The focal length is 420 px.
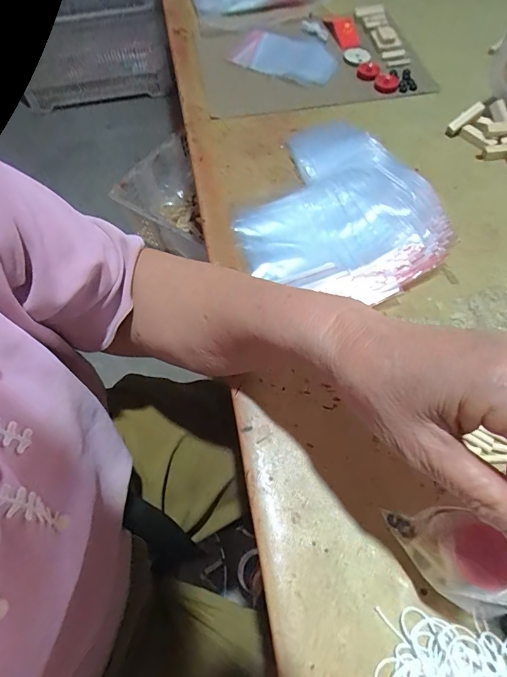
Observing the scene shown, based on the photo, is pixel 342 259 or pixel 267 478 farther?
pixel 342 259

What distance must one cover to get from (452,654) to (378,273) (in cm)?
26.6

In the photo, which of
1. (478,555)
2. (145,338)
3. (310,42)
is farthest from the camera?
(310,42)

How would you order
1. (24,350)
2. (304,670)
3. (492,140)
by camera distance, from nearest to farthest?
(304,670) < (24,350) < (492,140)

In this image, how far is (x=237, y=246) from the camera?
39.5 centimetres

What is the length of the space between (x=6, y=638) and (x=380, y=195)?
0.445 metres

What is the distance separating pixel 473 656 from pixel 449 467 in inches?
5.62

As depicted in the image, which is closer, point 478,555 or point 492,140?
point 478,555

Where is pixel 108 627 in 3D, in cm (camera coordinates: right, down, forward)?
(-12.2, 24.4, 35.0)

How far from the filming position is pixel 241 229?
15.95 inches

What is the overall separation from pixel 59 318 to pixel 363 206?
0.956 feet

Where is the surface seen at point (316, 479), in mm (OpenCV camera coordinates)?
(44, 99, 292)

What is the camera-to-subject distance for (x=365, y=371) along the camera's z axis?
19.2 centimetres

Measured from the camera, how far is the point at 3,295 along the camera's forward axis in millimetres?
257

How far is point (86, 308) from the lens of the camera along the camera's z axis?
0.323 m

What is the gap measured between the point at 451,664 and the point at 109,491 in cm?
26.7

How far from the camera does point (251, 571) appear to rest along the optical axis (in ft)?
2.361

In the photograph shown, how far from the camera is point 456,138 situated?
0.486 m

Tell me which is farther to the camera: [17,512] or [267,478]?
[267,478]

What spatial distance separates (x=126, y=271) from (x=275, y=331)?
6.09 inches

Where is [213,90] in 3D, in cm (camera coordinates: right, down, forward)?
(-5.0, -30.7, 51.3)

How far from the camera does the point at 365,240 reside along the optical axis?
0.386 m

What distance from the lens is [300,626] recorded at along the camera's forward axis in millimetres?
248
